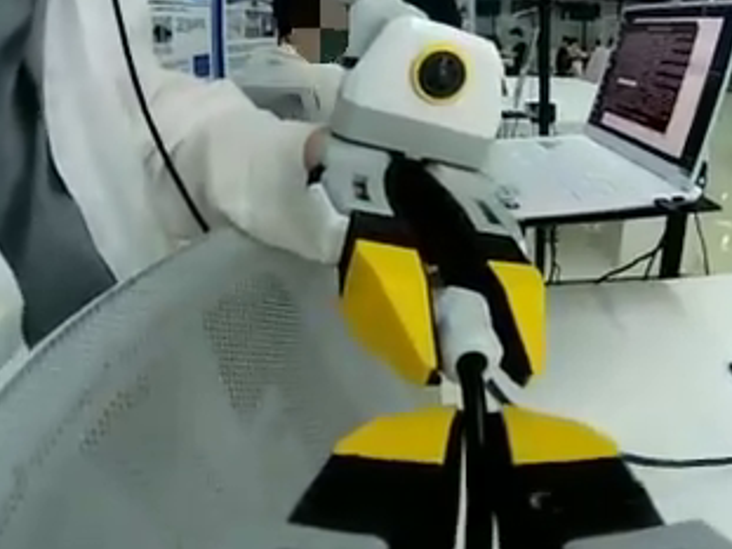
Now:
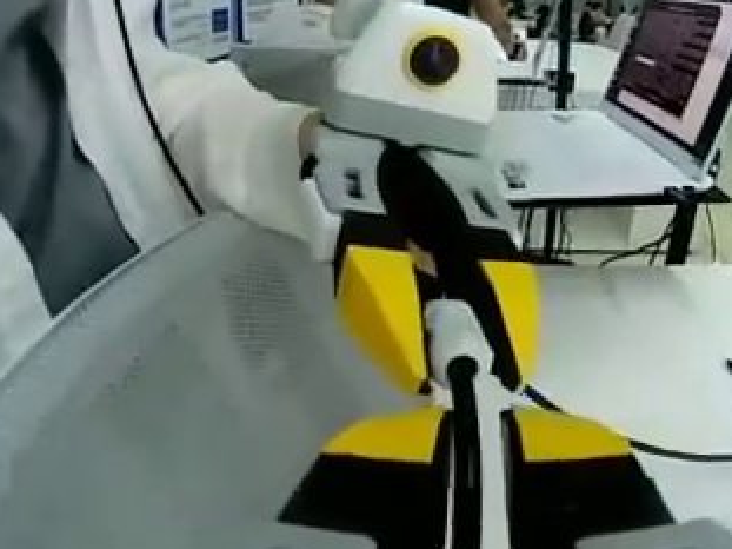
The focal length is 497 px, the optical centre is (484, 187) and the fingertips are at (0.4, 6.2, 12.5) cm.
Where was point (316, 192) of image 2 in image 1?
[324, 195]
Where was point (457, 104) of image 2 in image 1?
[463, 118]
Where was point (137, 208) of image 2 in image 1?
[117, 235]
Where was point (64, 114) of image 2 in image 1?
[41, 136]
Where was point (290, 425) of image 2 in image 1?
[292, 446]
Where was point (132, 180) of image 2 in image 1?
[116, 204]
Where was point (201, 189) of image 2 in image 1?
[203, 203]
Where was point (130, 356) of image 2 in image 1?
[130, 372]
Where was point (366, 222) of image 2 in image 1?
[374, 222]
